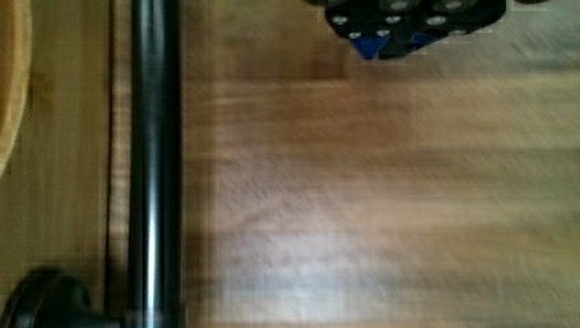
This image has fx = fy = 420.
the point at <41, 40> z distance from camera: 7.3 inches
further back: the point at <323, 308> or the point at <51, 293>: the point at <323, 308>
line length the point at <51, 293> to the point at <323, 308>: 5.3 inches
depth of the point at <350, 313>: 9.2 inches
